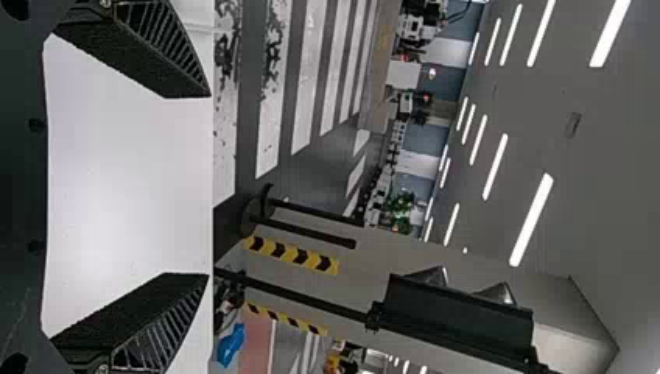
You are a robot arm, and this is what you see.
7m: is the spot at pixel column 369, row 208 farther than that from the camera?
Yes
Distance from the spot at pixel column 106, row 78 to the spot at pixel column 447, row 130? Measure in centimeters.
approx 1494.1cm
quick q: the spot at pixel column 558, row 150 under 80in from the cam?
No
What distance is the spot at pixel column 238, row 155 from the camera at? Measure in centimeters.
234.6cm or so.
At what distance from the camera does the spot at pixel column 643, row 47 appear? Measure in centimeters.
I'd say 266.7cm.
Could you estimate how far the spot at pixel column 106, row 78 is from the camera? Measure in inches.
Depth: 16.1in.
